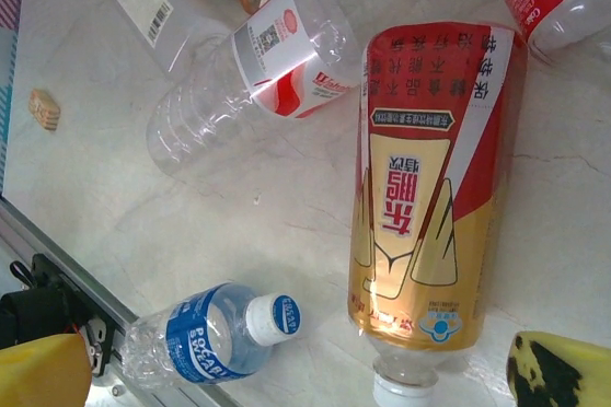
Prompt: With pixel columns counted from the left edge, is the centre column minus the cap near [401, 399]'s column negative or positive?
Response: negative

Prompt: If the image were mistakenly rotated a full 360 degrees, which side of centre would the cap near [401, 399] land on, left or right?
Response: right

